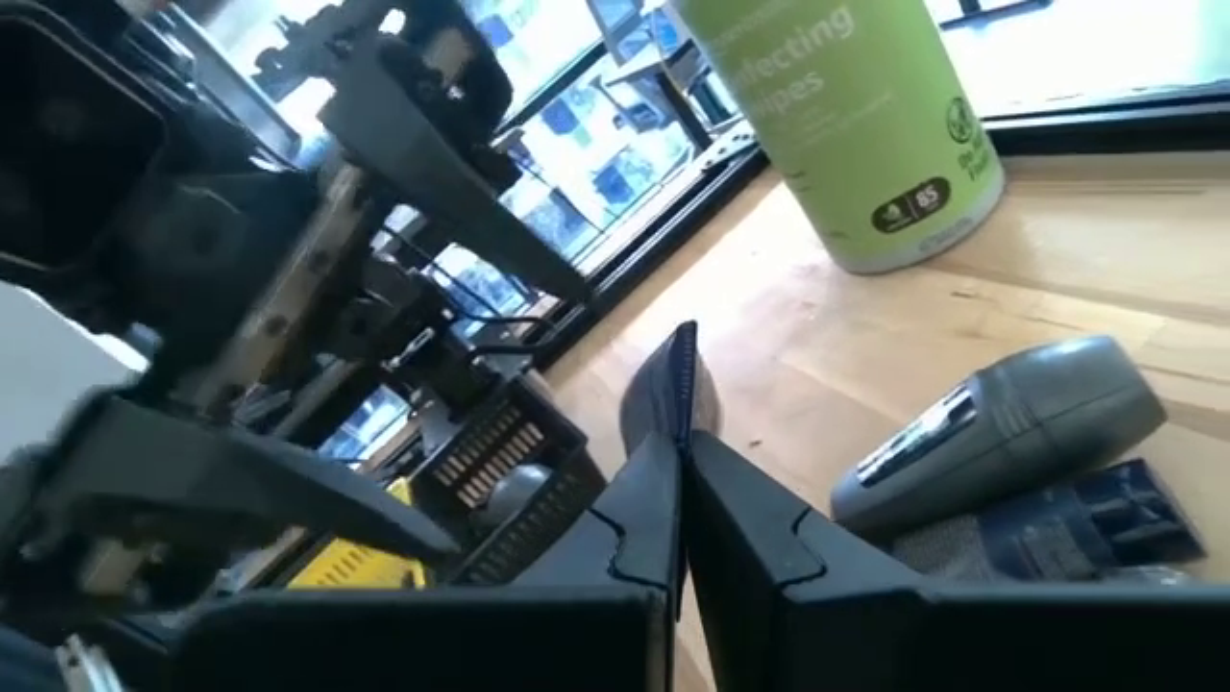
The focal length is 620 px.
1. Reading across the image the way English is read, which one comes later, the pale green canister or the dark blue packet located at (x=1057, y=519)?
The dark blue packet.
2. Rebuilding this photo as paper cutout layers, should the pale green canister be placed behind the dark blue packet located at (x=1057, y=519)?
Yes.
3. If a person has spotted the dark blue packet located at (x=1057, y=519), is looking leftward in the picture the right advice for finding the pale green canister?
Yes.
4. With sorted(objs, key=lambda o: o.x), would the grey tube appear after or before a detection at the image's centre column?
After.
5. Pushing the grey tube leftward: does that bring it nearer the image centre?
Yes.
